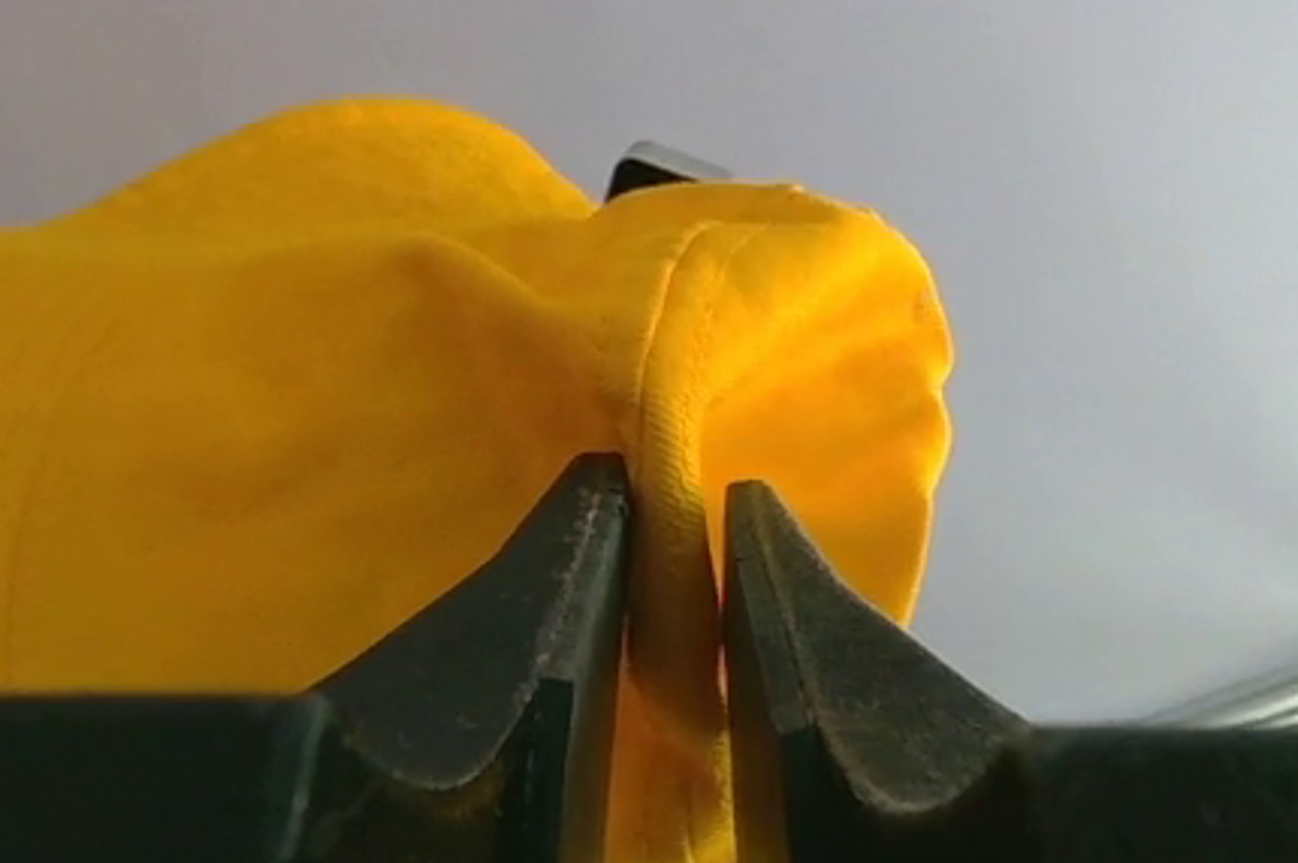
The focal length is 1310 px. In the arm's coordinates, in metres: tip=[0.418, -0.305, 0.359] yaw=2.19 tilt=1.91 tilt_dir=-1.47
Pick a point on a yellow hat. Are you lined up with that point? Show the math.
Yellow hat: pixel (107, 451)
Going straight down, the gripper lands at: (231, 661)
Offset right in the image: about -0.030 m
Offset up in the image: about 0.006 m
Image right, in the arm's axes = (cos(yaw), sin(yaw)) = (cos(2.19), sin(2.19)) = (-0.580, 0.814)
Image up, in the arm's axes = (-sin(yaw), cos(yaw)) = (-0.814, -0.580)
Move = offset right * image right + offset up * image up = -0.030 * (-0.580, 0.814) + 0.006 * (-0.814, -0.580) = (0.013, -0.028) m
Target = tip + move = (0.418, -0.305) + (0.013, -0.028) = (0.431, -0.333) m
Distance to move = sqrt(0.013^2 + (-0.028)^2) = 0.031 m
Lined up (within 0.02 m)? 0.031 >= 0.02, so no
